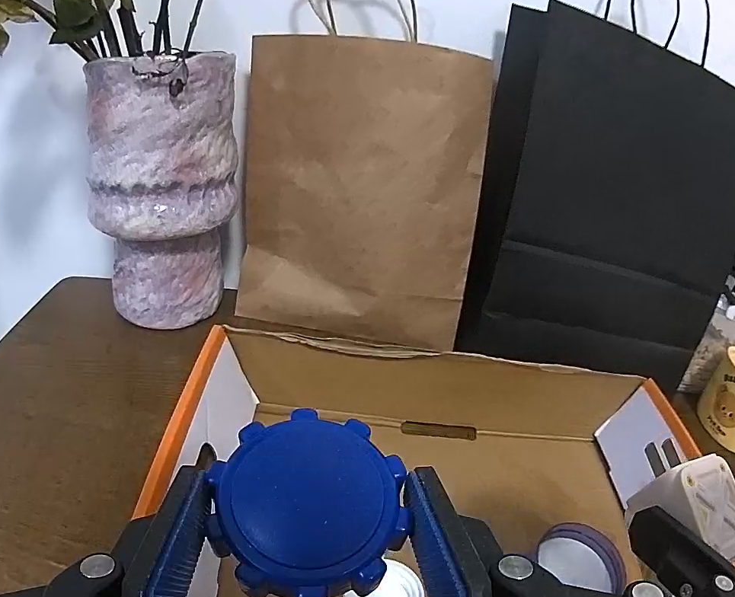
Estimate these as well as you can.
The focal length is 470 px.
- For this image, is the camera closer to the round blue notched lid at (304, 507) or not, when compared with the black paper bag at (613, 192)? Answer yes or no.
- Yes
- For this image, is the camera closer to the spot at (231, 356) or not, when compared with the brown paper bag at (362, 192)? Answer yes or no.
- Yes
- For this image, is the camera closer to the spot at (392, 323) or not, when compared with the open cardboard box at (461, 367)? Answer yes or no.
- No
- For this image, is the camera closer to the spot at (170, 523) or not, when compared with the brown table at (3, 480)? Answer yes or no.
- Yes
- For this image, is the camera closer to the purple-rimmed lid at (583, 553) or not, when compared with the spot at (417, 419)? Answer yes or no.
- Yes
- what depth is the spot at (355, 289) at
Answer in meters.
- 0.412 meters
